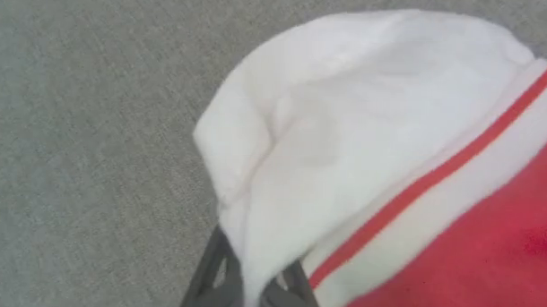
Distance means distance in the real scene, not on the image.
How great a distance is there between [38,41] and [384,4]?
15.3 cm

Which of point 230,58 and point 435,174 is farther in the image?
point 230,58

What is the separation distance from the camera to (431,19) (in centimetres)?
14.4

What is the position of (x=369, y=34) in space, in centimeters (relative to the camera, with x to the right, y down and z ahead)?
(2.9, -3.6, 13.9)

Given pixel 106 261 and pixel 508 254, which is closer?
pixel 508 254

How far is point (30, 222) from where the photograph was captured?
6.83 inches

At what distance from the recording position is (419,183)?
0.416 ft

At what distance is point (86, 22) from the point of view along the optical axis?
0.651 ft

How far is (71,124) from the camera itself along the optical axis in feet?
0.603

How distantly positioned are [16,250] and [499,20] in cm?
20.7

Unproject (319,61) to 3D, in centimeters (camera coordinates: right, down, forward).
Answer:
(1.4, -2.7, 13.4)

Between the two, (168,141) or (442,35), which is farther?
(168,141)

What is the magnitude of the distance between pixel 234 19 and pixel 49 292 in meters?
0.133

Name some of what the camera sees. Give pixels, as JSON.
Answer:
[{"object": "white sleeve", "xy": [357, 112]}]

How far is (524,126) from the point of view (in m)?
0.141

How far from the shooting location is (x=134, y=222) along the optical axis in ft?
0.543

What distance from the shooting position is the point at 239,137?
4.87 inches

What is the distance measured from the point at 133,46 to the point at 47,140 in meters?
0.055
